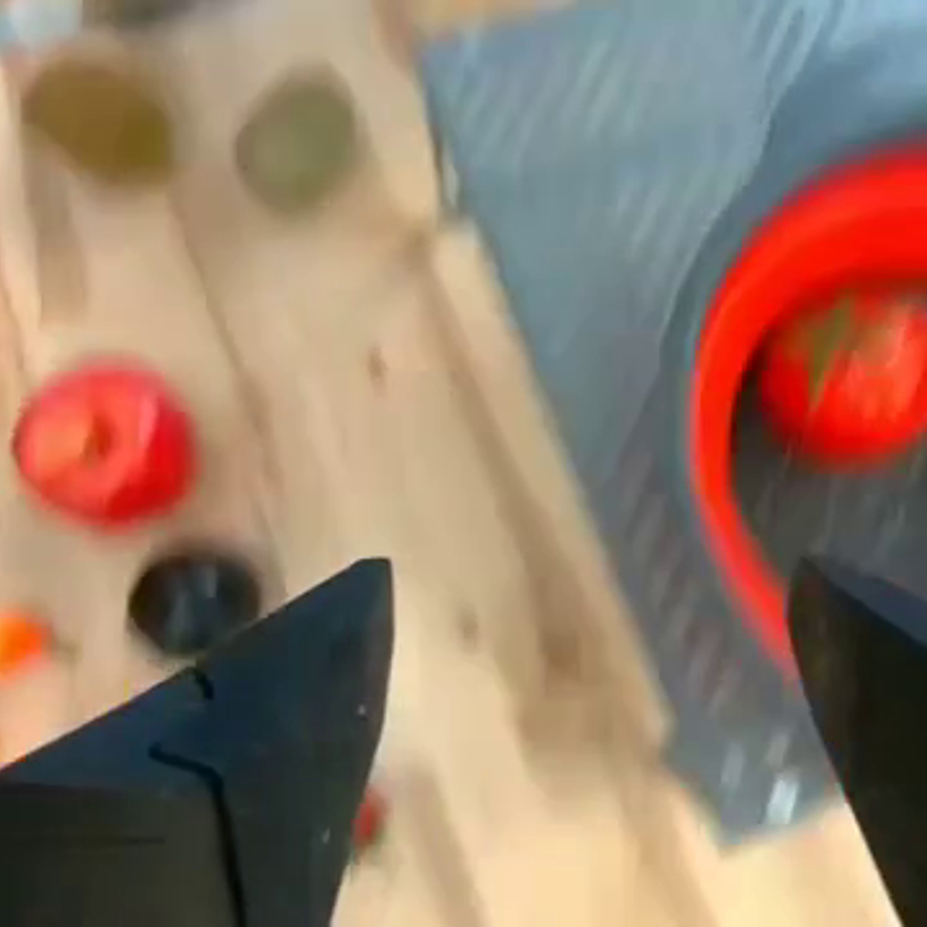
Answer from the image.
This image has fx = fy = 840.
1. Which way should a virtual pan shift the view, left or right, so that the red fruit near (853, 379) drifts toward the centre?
Right
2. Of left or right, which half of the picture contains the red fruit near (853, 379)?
Right
